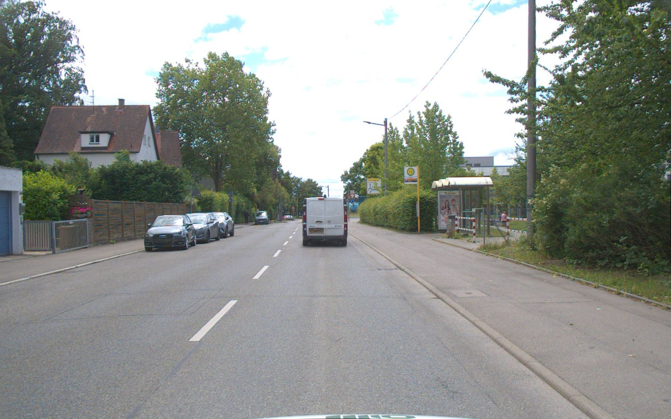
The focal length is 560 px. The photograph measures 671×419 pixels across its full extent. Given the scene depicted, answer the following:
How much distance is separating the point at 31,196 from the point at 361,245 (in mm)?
13850

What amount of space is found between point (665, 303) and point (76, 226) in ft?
69.0

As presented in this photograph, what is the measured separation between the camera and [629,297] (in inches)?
360

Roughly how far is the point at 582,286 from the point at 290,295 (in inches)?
212

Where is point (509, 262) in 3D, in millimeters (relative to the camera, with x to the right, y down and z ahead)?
(4366, 1388, 14652)

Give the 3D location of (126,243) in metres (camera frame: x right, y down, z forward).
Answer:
(-10.42, 1.71, 27.36)

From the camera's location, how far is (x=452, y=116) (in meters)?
35.9

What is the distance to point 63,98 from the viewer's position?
67615 millimetres

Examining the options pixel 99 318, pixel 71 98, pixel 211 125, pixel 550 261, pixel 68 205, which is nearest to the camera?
pixel 99 318

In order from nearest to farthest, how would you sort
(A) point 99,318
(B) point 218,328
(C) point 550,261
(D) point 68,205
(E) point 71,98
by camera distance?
1. (B) point 218,328
2. (A) point 99,318
3. (C) point 550,261
4. (D) point 68,205
5. (E) point 71,98

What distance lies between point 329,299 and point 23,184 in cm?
1613

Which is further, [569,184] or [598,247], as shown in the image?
[569,184]

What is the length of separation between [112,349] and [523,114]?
12375mm

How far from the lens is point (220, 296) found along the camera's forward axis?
10.1 meters

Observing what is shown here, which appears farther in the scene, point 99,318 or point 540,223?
point 540,223

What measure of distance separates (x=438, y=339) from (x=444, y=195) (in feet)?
80.4

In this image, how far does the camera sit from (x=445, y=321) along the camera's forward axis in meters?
7.70

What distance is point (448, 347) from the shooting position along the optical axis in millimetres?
6344

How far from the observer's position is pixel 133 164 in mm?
44093

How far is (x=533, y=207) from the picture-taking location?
1630 centimetres

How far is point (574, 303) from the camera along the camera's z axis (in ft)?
28.6

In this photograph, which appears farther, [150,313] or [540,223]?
[540,223]

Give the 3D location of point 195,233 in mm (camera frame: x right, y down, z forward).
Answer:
(-6685, 1214, 25925)
